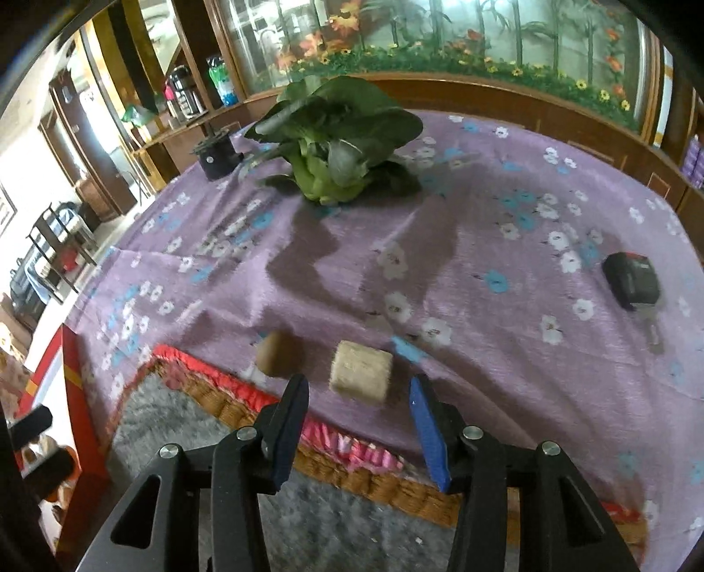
From where the camera sits, does the spot at <315, 131> lie nearer than the spot at <508, 438>?
Options: No | Yes
No
What is the distance between the camera and the spot at <531, 379>?
Options: 13 centimeters | 7 centimeters
13 centimeters
Can you tell how far the spot at <556, 423> is from the camera?
Options: 49 centimeters | 11 centimeters | 23 centimeters | 5 centimeters
11 centimeters
